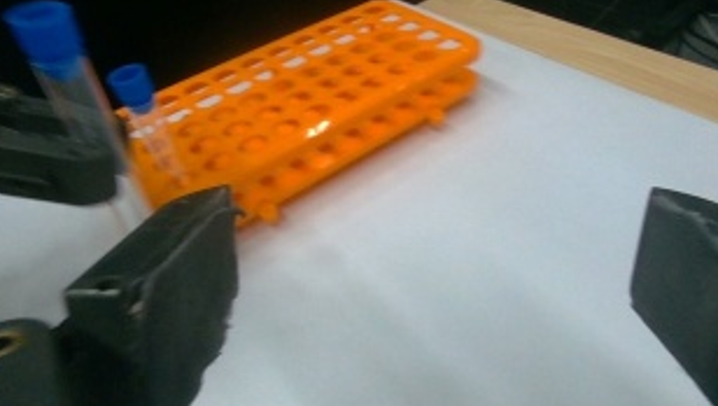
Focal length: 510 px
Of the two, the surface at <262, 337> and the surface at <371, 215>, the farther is the surface at <371, 215>.
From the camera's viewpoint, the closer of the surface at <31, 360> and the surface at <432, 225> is the surface at <31, 360>.
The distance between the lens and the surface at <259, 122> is 0.314 m.
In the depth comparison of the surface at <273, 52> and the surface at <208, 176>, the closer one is the surface at <208, 176>.
